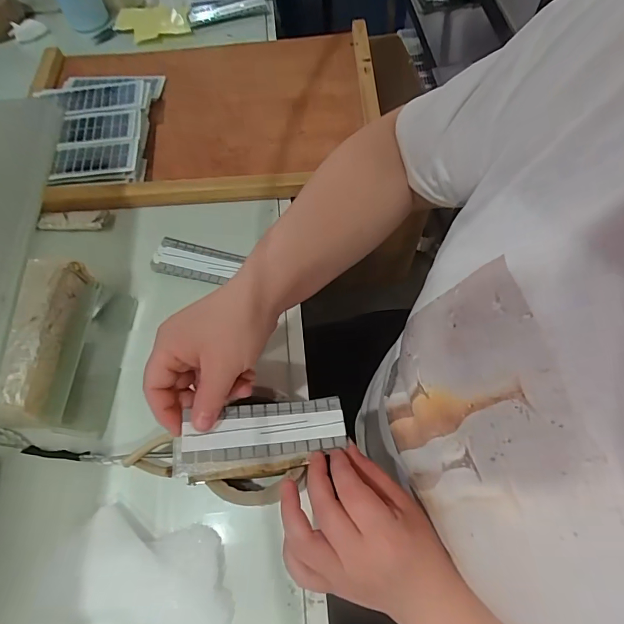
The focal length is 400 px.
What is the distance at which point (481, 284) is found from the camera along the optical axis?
25.7 cm

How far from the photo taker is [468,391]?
0.258 meters

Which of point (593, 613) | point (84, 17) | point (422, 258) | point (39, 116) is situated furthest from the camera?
point (422, 258)

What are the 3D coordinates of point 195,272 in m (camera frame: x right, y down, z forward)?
(-0.128, -0.044, 0.441)

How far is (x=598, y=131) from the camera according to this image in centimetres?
20.0

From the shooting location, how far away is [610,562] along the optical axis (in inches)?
7.22

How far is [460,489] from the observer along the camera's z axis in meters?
0.254

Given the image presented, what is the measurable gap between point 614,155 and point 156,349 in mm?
291

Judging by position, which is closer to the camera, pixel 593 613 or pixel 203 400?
pixel 593 613

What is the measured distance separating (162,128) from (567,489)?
578mm

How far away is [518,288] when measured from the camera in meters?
0.235

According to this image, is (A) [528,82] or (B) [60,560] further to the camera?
(B) [60,560]

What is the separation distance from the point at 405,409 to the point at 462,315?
0.114m

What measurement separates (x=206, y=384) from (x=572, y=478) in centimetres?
22.5

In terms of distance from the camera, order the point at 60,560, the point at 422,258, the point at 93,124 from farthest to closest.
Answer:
the point at 422,258
the point at 93,124
the point at 60,560

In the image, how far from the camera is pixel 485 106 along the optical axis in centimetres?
26.3

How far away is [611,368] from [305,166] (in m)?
0.410

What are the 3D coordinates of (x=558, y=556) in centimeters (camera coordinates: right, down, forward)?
(12.6, 12.5, 20.4)

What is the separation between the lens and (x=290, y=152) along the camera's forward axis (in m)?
0.514

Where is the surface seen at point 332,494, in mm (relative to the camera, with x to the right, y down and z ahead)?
(15, 130, 284)

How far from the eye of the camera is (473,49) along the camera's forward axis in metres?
1.203

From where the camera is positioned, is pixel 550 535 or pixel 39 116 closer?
pixel 550 535

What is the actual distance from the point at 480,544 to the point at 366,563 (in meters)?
0.073
